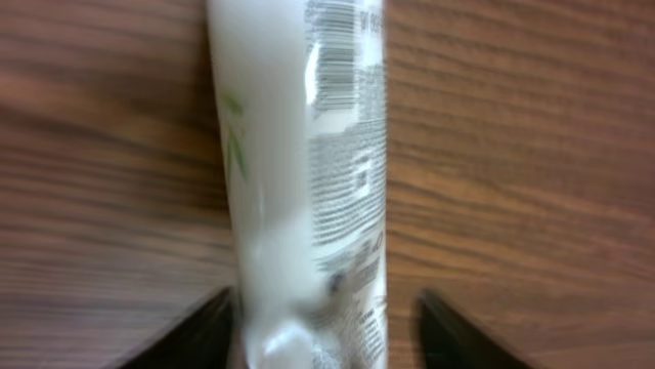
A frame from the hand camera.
**What's the depth to the spot at pixel (43, 176)?**
10.7 cm

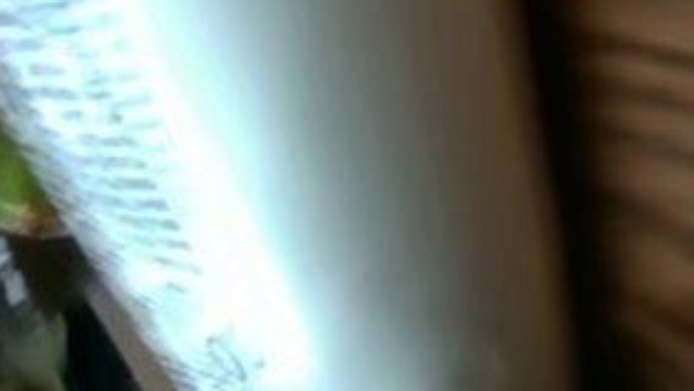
**What's the depth to the spot at pixel (83, 130)?**
9.1 cm

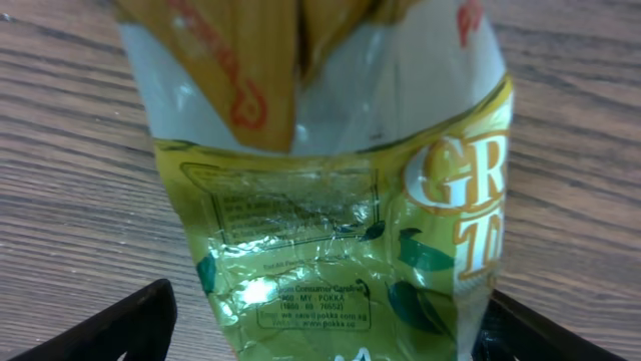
**What's the depth to the spot at pixel (555, 261)?**
11.9 cm

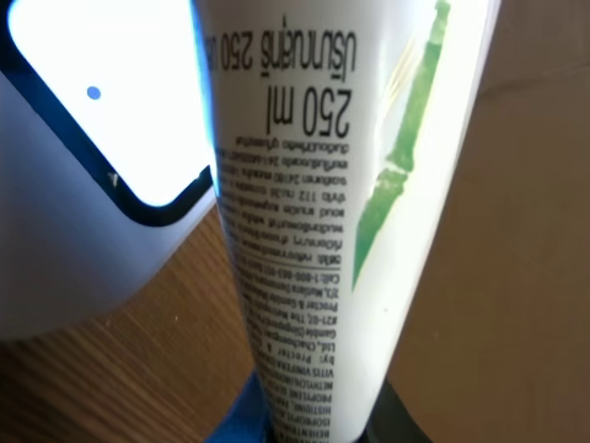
**What's the depth to the spot at pixel (511, 142)?**
23.0 cm

